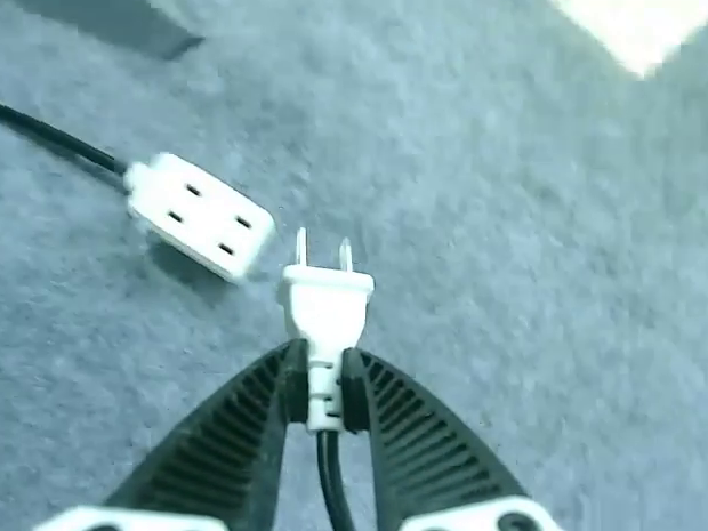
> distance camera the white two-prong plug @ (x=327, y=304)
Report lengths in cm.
13.1cm.
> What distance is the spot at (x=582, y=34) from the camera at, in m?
0.248m.
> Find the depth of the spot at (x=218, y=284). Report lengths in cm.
20.7cm.
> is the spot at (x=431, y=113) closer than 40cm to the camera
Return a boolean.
True
